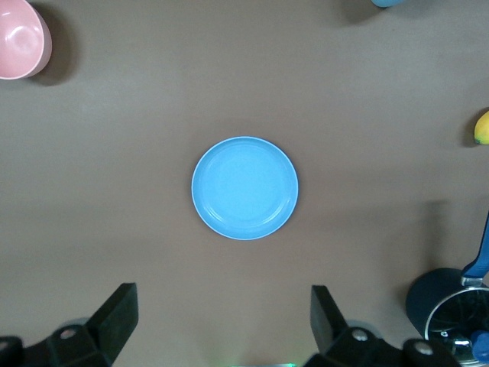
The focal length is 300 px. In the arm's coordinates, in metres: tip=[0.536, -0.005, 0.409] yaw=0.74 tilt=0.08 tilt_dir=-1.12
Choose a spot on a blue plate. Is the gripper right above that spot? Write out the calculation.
Blue plate: pixel (245, 185)
Spot straight below the gripper: (243, 174)
Offset right in the picture ≈ 0.004 m
Offset up in the picture ≈ -0.020 m
Picture right, in the arm's axes = (cos(yaw), sin(yaw)) = (cos(0.74), sin(0.74)) = (0.738, 0.674)
Picture up, in the arm's axes = (-sin(yaw), cos(yaw)) = (-0.674, 0.738)
Move = offset right · picture right + offset up · picture up = 0.004 · (0.738, 0.674) + (-0.020) · (-0.674, 0.738) = (0.016, -0.012) m
Target = tip + move = (0.536, -0.005) + (0.016, -0.012) = (0.552, -0.017) m
Distance to move = √(0.016² + (-0.012)²) = 0.02000 m
Lined up (within 0.02 m)? 0.02000 ≥ 0.02, so no
